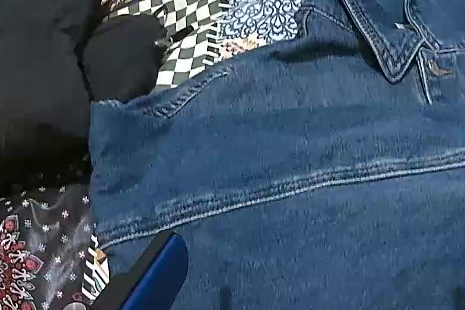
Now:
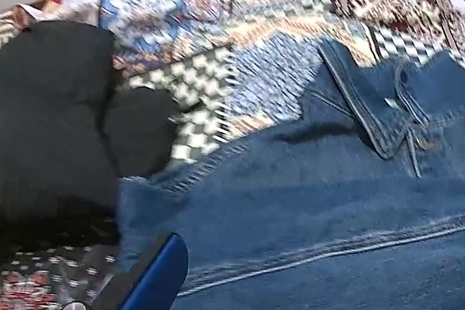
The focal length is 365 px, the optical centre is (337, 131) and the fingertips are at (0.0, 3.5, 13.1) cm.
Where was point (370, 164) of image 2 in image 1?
[376, 86]
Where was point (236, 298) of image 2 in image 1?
[220, 233]
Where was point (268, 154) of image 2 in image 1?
[262, 74]
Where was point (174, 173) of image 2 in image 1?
[156, 98]
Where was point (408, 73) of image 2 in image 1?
out of view
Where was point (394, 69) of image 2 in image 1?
out of view
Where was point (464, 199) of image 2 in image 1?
out of view
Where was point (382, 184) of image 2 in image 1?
[390, 108]
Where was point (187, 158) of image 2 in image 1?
[171, 83]
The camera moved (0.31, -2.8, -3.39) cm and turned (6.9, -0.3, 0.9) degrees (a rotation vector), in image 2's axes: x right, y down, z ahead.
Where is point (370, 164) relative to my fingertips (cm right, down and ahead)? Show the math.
Same point in image 1: (376, 86)
Lens distortion: small
Corrected for the turn = (376, 86) rotated by (-6.9, 0.3, -0.9) degrees = (377, 130)
Parallax in y = 130 − 164 = -34 px
Pixels from centre = 130 − 131 = -1 px
Depth = (focal length × move down − pixels from centre × move ahead) ÷ parallax = (365 × (-2.8) − (-1) × (-3.39)) ÷ (-34) = (-1022 − 3.39) ÷ (-34) = -1025.39 ÷ (-34) = 30.2 cm
Right of the camera = (x − centre x) × depth ÷ focal length = (370 − 337) × 30.2 ÷ 365 = 2.7 cm
Down from the camera = (y − centre y) × depth ÷ focal length = (164 − 131) × 30.2 ÷ 365 = 2.7 cm
Offset = (right, down, depth) − fingertips = (2.7, 2.7, 30.2) − (0.0, 3.5, 13.1) = (2.7, -0.8, 17.1) cm
Would the fingertips close on that exact spot? no
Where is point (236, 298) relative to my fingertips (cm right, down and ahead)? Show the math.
Same point in image 1: (220, 233)
Lens distortion: too large to triangulate
Depth by eye ≈ 20.6 cm
Right of the camera ≈ -6.3 cm
Down from the camera ≈ 10.5 cm
Offset = (right, down, depth) − fingertips = (-6.3, 10.5, 20.6) − (0.0, 3.5, 13.1) = (-6.3, 7.0, 7.5) cm
Would the fingertips close on that exact spot? no
